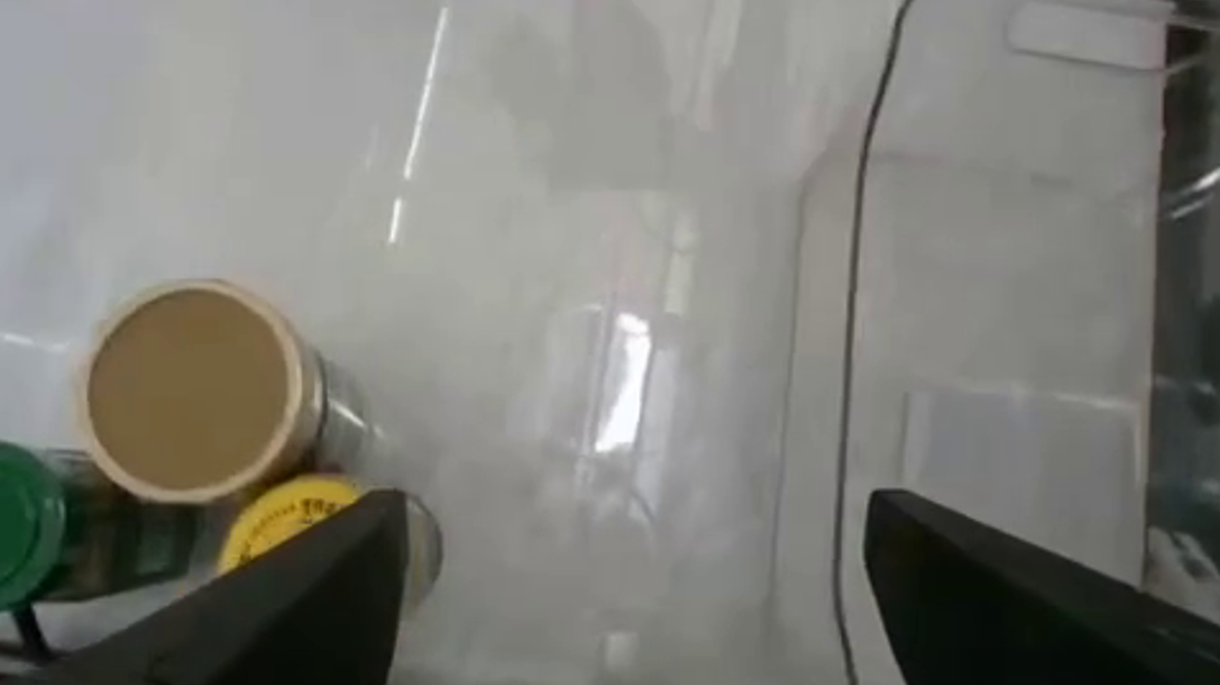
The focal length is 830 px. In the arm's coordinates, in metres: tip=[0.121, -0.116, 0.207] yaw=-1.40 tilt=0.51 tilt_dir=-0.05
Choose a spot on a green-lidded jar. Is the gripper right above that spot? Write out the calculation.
Green-lidded jar: at (14, 532)
Where the gripper would land: (524, 509)
Error right in the image ≈ -0.137 m
Error up in the image ≈ -0.006 m
Image right, in the arm's axes = (cos(yaw), sin(yaw)) = (cos(-1.40), sin(-1.40)) = (0.170, -0.985)
Image up, in the arm's axes = (-sin(yaw), cos(yaw)) = (0.985, 0.170)
Move = error right × image right + error up × image up = -0.137 × (0.170, -0.985) + (-0.006) × (0.985, 0.170) = (-0.029, 0.134) m
New position = tip + move = (0.121, -0.116) + (-0.029, 0.134) = (0.092, 0.018) m
Length of the move = √((-0.029)² + 0.134²) = 0.137 m
Lined up (within 0.02 m)? 0.137 ≥ 0.02, so no
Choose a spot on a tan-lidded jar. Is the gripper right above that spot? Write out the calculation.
Tan-lidded jar: at (218, 405)
Where the gripper would land: (524, 509)
Error right in the image ≈ -0.087 m
Error up in the image ≈ 0.027 m
Image right, in the arm's axes = (cos(yaw), sin(yaw)) = (cos(-1.40), sin(-1.40)) = (0.170, -0.985)
Image up, in the arm's axes = (-sin(yaw), cos(yaw)) = (0.985, 0.170)
Move = error right × image right + error up × image up = -0.087 × (0.170, -0.985) + 0.027 × (0.985, 0.170) = (0.012, 0.090) m
New position = tip + move = (0.121, -0.116) + (0.012, 0.090) = (0.133, -0.026) m
Length of the move = √(0.012² + 0.090²) = 0.091 m
Lined up (within 0.02 m)? 0.091 ≥ 0.02, so no
